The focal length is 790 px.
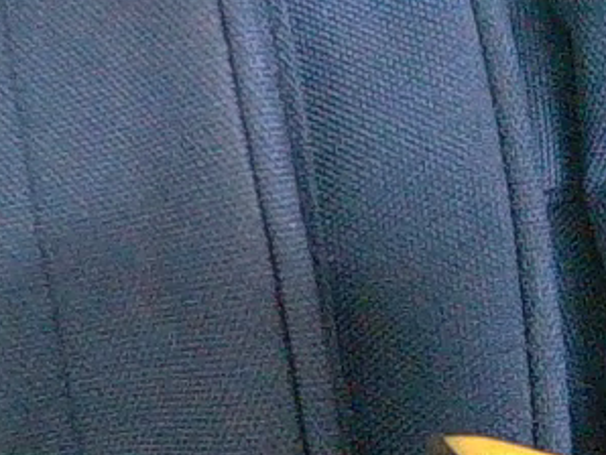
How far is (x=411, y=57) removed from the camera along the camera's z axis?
0.364 feet

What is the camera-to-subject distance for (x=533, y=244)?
11.0cm

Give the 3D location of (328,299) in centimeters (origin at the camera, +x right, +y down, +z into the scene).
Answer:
(0.3, 0.9, 10.6)

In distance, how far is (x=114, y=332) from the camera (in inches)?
4.14

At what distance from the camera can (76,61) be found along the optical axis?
0.347ft

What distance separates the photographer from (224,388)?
10.2cm

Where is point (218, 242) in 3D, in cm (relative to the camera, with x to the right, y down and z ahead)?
(-1.1, 0.2, 10.2)

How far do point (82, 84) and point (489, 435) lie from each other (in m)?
0.070

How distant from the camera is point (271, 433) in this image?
10.1cm

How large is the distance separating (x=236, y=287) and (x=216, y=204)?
11 mm

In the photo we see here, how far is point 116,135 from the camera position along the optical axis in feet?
0.344

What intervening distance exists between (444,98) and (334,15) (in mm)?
19

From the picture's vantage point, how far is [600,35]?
117 millimetres

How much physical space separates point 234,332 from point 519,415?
0.036 metres

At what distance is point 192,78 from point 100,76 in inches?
0.53

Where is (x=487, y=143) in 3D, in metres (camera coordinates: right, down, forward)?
(0.024, -0.011, 0.110)

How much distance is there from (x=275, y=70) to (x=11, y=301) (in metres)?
0.048

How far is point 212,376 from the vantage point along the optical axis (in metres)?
0.103
